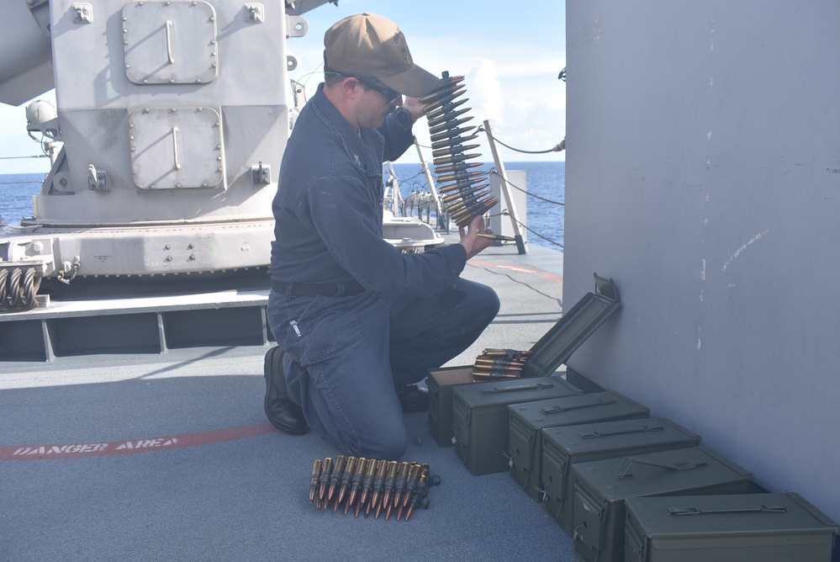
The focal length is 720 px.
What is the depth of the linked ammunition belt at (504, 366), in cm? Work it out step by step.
Edges: (473, 364), (525, 364)
Real size ≈ 26.9 cm
Size in the image = 525 - 473 = 52 px
Depth = focal length * real size / size in the image = 720 * 26.9 / 52 = 372.5 cm
